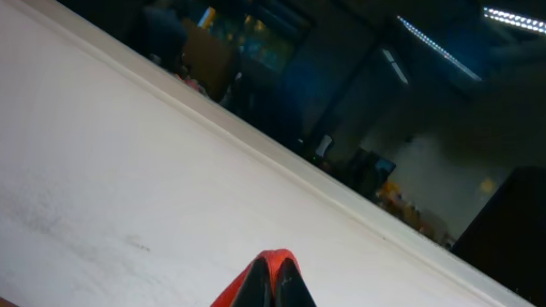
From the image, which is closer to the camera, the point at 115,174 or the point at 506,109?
the point at 115,174

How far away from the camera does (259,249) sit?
48.5 centimetres

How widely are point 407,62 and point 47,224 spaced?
1.464 meters

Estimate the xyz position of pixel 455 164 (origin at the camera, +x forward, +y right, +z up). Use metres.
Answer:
(1.583, 0.840, -0.049)

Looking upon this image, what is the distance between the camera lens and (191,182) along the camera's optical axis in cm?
46.6

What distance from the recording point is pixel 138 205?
0.470 metres

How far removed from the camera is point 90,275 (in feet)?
1.596

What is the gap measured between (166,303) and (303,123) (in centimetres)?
115.3

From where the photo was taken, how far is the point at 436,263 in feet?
1.632

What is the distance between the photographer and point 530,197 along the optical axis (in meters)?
1.327

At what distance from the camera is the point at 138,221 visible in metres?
0.474

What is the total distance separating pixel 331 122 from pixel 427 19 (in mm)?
605

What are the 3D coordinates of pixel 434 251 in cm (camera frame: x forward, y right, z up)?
(50.5, 23.7, -14.5)

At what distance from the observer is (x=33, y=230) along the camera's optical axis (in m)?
0.473

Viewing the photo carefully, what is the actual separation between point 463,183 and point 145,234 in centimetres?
154.3

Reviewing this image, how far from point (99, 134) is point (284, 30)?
1184mm

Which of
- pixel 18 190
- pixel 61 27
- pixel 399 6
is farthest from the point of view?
pixel 399 6

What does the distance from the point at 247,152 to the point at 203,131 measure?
0.063 m

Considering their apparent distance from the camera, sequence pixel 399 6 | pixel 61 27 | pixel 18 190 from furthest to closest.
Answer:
pixel 399 6 → pixel 18 190 → pixel 61 27

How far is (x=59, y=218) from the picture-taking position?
18.54 inches

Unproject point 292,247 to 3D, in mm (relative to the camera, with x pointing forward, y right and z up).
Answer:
(484, 28, -131)

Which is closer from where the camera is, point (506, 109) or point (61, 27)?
point (61, 27)
